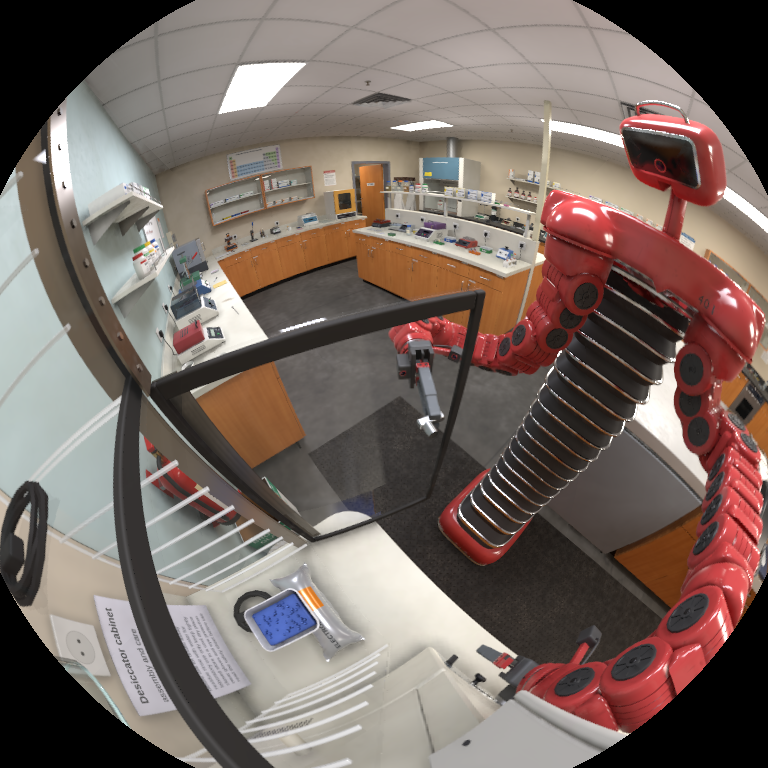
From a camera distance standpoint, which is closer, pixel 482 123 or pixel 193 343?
pixel 193 343

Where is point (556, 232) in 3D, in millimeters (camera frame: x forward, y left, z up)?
(326, -303, 266)

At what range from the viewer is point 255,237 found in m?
3.794

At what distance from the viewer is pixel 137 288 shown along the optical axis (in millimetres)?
697

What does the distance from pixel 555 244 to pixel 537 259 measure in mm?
2775

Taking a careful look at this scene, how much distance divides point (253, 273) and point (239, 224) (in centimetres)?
106.0

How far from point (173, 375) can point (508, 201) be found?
5843mm

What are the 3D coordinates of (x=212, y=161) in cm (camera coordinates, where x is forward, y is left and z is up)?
(240.8, 281.1, 364.7)

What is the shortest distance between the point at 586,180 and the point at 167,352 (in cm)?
589.9

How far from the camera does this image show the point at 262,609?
265 millimetres

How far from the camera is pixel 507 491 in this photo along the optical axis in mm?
1038

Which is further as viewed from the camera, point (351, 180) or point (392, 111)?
point (351, 180)

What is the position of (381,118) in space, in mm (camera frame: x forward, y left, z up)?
(2389, 37, 3971)

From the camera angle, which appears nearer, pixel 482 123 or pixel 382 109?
pixel 382 109

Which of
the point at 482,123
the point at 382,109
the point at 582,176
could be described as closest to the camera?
the point at 382,109

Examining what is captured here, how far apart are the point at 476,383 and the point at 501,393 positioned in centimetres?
25.1

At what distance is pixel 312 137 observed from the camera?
312.4 cm

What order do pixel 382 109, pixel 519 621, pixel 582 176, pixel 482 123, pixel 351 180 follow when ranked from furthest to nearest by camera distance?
pixel 351 180, pixel 582 176, pixel 482 123, pixel 382 109, pixel 519 621

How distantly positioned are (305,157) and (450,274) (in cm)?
386.8

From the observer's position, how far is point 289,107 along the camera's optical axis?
149.7 centimetres

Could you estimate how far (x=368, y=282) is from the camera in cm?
387.9

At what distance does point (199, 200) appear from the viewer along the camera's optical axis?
8.905ft

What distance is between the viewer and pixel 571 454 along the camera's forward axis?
0.725m
